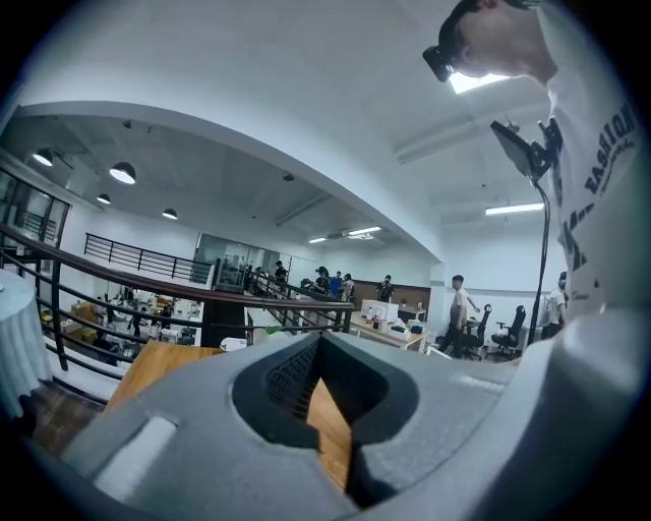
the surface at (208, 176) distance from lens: 349.7 centimetres.
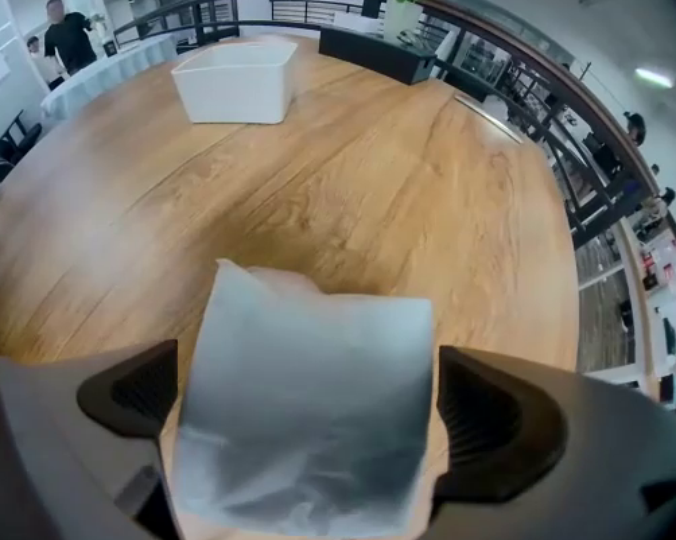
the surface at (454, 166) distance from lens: 22.4 centimetres.
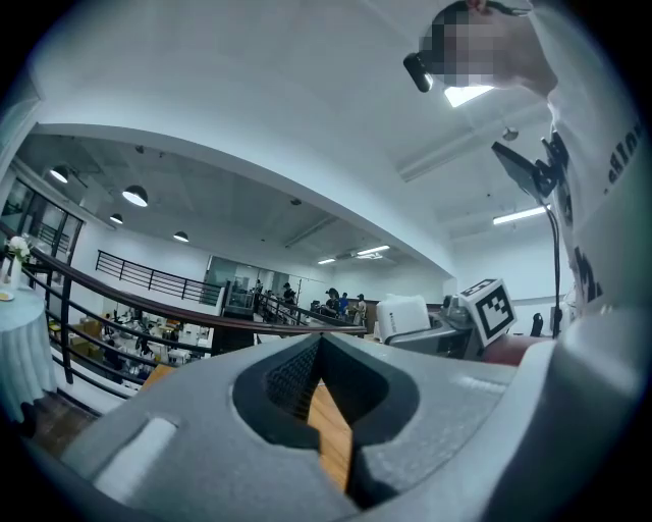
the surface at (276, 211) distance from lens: 426.6 centimetres.
